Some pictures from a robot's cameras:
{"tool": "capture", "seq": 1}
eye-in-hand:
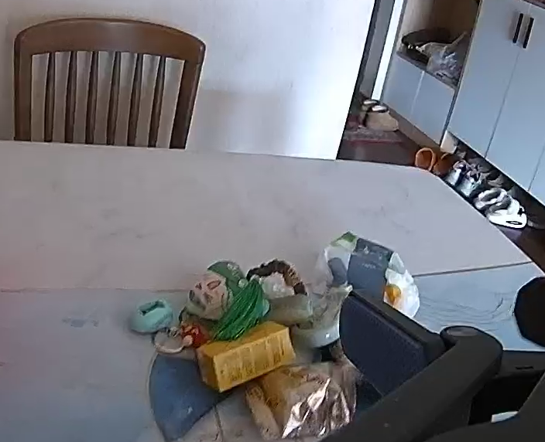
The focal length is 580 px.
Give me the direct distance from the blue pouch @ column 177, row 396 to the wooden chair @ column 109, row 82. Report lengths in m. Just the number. 1.043
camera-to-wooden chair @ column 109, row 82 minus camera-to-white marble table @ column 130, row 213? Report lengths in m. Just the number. 0.670
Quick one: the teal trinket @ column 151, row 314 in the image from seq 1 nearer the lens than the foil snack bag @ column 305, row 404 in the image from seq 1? No
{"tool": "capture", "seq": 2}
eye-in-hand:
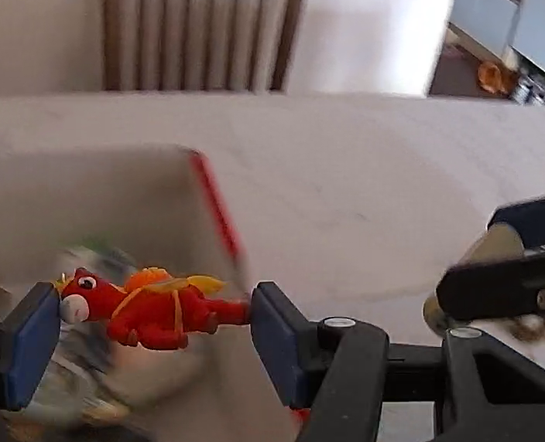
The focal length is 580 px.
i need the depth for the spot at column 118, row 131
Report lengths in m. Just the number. 0.547
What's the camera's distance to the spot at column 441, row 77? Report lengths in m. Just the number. 2.690
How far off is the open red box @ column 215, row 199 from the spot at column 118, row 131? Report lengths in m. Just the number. 0.259
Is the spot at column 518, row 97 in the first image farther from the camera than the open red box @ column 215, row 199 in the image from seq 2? Yes
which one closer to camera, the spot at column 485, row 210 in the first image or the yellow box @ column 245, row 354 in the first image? yellow box @ column 245, row 354 in the first image
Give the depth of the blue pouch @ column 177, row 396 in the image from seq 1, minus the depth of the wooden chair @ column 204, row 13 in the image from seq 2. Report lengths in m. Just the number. -0.741
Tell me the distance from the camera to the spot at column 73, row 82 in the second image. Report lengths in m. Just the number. 1.230
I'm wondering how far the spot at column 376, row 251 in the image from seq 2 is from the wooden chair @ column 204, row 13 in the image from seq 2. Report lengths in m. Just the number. 0.868
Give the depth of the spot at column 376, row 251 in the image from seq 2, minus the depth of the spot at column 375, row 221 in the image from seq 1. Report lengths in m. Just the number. -0.271
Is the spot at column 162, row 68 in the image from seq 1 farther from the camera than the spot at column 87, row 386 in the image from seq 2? Yes
